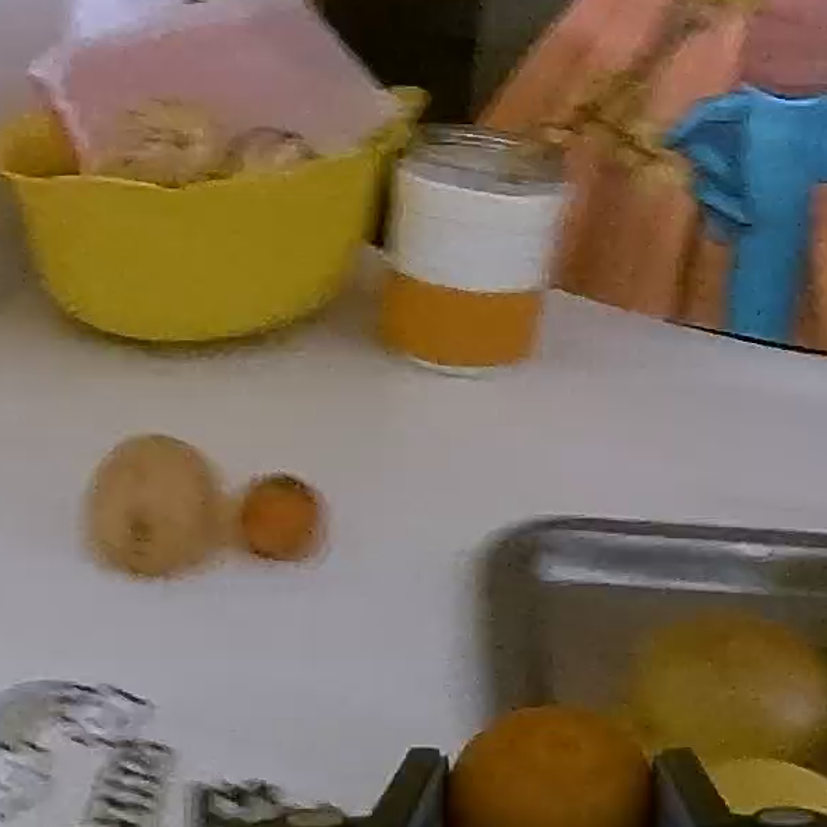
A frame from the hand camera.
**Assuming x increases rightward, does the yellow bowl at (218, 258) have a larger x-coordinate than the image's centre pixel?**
no

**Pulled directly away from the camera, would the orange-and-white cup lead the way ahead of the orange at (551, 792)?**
yes

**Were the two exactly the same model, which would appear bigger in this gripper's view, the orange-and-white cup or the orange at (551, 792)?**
the orange

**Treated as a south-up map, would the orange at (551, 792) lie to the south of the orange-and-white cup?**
no

